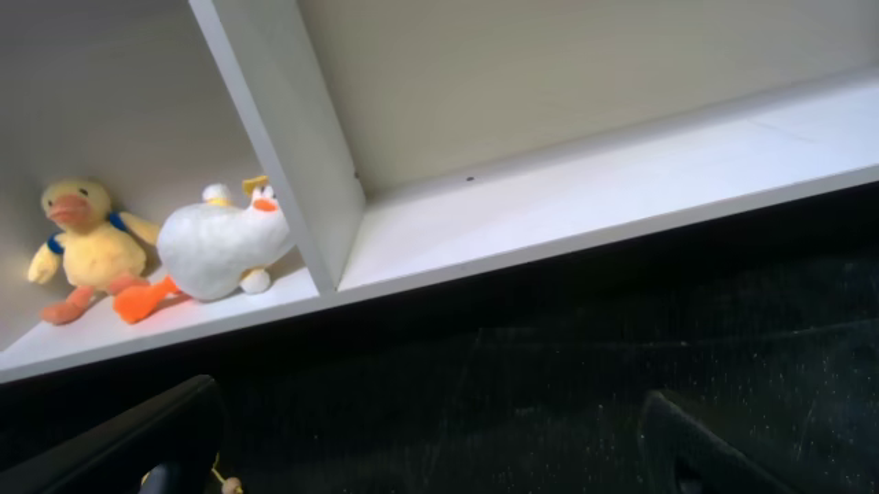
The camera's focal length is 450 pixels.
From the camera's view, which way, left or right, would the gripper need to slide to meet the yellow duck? left
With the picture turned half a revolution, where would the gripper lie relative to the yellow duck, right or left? left
